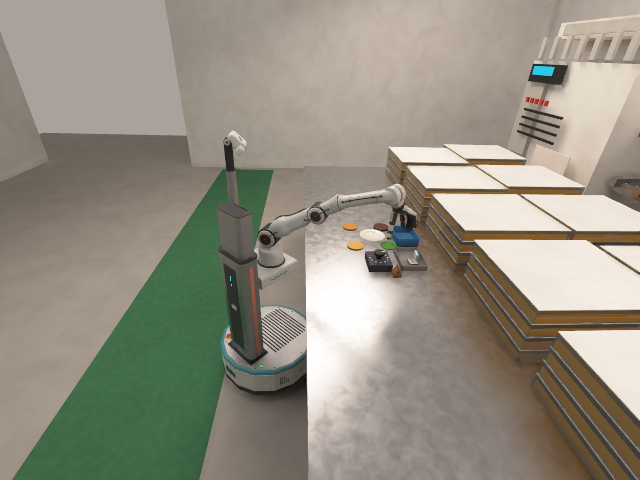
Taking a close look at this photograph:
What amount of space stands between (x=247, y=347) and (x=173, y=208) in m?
3.254

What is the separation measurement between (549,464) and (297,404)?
1401mm

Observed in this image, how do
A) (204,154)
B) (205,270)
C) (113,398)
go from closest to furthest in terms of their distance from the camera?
(113,398)
(205,270)
(204,154)

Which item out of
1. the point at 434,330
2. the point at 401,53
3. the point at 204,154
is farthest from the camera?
the point at 204,154

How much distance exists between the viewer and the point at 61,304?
284.6 centimetres

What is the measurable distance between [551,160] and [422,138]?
3.165 metres

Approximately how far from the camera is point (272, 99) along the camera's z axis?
5.755 m

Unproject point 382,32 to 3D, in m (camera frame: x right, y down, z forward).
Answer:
(1.010, -3.355, 5.341)

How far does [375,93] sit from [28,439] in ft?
19.649

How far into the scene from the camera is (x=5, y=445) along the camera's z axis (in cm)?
183.7

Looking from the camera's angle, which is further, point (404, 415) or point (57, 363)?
point (57, 363)

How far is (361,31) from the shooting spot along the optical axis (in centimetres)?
532.0

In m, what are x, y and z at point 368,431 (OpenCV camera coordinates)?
(0.167, 0.661, 1.140)

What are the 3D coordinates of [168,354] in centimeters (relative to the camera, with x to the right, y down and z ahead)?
(-110.5, 83.5, 241.0)

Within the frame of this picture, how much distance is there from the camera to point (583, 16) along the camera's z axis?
4.787 metres

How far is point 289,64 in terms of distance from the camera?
5.503 m

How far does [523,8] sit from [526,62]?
0.813 m

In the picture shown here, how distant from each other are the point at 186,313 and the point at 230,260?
132.9 cm

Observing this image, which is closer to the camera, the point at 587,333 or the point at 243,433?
the point at 587,333

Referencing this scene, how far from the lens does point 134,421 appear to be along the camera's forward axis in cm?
197.2

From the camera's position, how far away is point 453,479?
3.340 ft

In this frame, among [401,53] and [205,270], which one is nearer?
[205,270]

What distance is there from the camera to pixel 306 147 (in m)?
6.192
